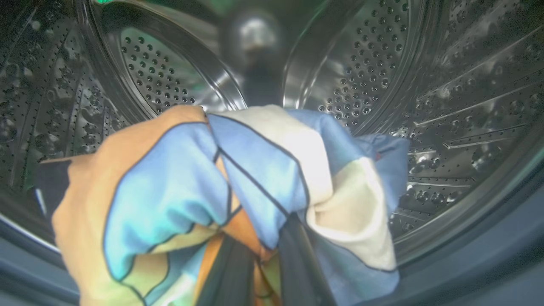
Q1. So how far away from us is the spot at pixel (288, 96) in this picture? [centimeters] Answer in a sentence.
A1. The camera's distance to the spot at pixel (288, 96) comes out to 34.0 cm.

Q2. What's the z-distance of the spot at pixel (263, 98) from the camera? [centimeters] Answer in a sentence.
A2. Measured from the camera, the spot at pixel (263, 98) is 34.1 cm away.

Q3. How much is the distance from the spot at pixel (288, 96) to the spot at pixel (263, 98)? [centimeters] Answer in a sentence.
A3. The straight-line distance between the spot at pixel (288, 96) and the spot at pixel (263, 98) is 4.2 cm.

